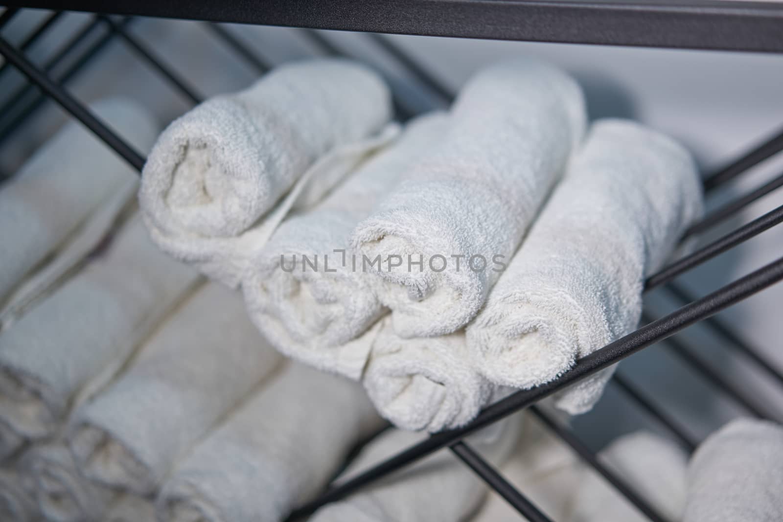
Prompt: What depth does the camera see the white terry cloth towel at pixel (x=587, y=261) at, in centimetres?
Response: 61.2 cm.

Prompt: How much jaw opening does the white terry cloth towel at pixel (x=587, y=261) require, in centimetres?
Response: 7.5 cm wide.

